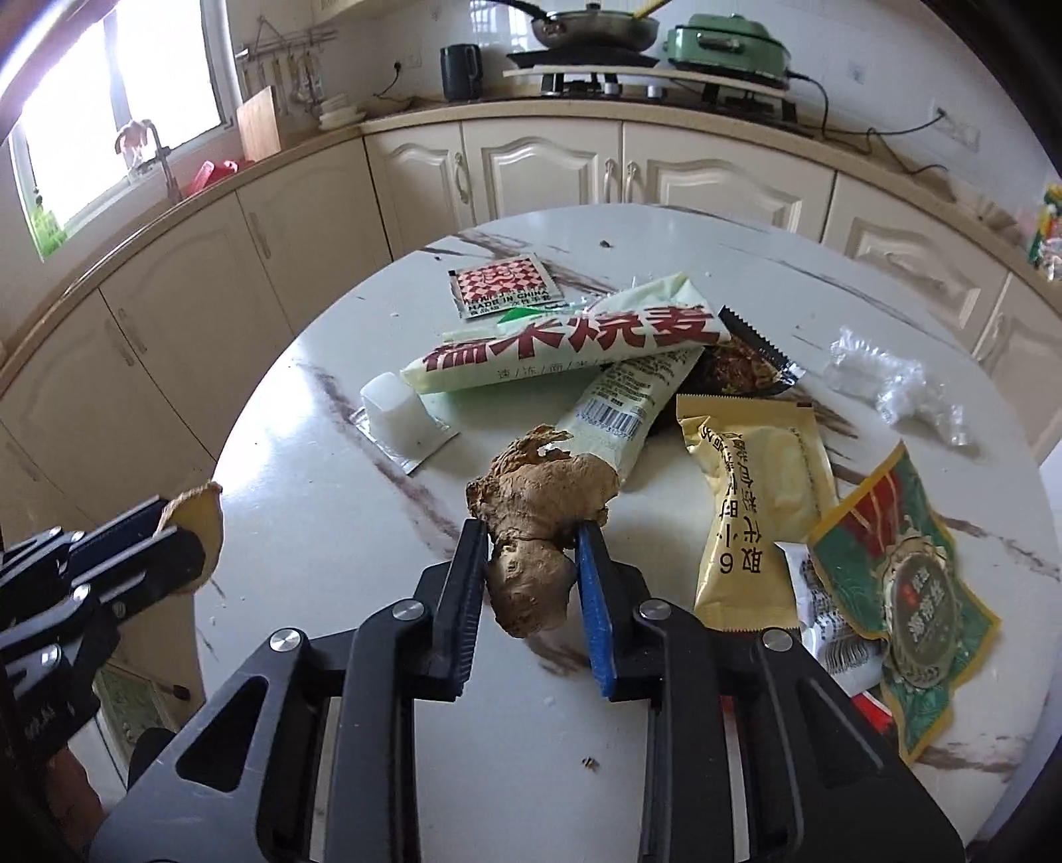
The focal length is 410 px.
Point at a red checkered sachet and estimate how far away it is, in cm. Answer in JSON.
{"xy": [504, 285], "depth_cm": 25.7}
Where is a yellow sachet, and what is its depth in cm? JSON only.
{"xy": [757, 504], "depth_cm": 12.6}
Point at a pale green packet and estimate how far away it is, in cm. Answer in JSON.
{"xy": [565, 338], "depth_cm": 16.7}
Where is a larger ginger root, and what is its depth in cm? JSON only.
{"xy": [537, 524], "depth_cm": 10.9}
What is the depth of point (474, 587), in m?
0.09
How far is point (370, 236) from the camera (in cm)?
115.0
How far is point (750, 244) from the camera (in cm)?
30.1
